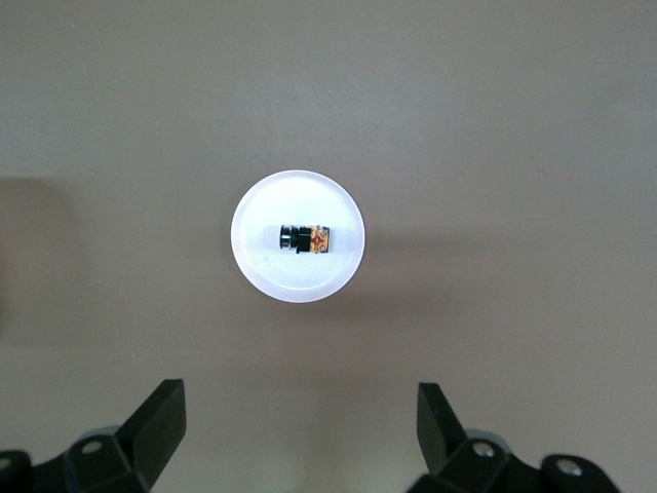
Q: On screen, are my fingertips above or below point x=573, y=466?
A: Above.
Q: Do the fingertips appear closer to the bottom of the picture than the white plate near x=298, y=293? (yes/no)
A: Yes.
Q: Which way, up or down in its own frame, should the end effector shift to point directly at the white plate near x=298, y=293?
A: Down.
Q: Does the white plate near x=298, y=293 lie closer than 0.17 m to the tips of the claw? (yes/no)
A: No.
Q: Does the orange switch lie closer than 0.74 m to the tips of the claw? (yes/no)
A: Yes.
